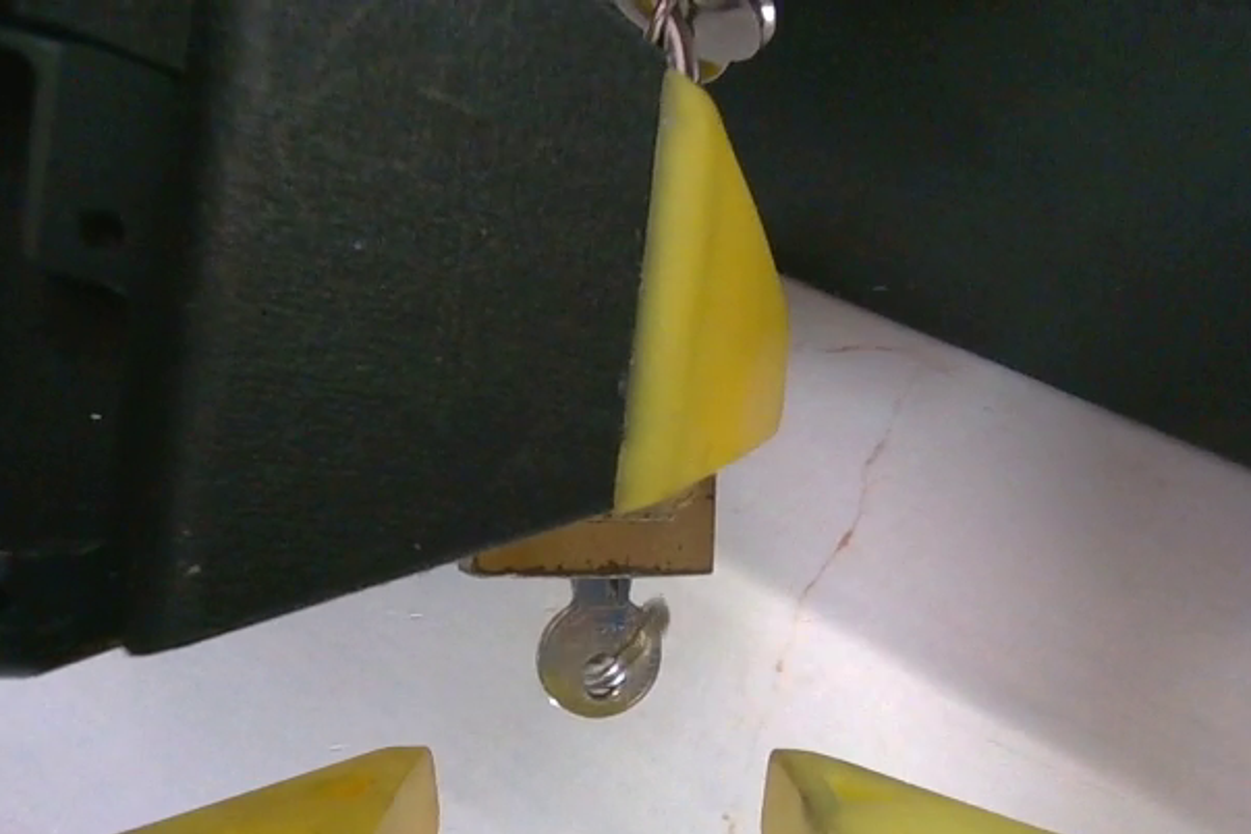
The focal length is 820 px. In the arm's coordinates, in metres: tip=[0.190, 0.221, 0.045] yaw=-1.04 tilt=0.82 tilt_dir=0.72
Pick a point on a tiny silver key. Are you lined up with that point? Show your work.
Tiny silver key: pixel (600, 660)
Where the gripper would land if lowered vertically: (644, 787)
Gap right in the image ≈ 0.001 m
Gap up in the image ≈ 0.015 m
Image right, in the arm's axes = (cos(yaw), sin(yaw)) = (cos(-1.04), sin(-1.04)) = (0.506, -0.862)
Image up, in the arm's axes = (-sin(yaw), cos(yaw)) = (0.862, 0.506)
Move = gap right × image right + gap up × image up = 0.001 × (0.506, -0.862) + 0.015 × (0.862, 0.506) = (0.013, 0.007) m
New position = tip + move = (0.190, 0.221) + (0.013, 0.007) = (0.203, 0.228) m
Length of the move = √(0.013² + 0.007²) = 0.015 m
Lined up (within 0.02 m)? 0.015 < 0.02, so yes
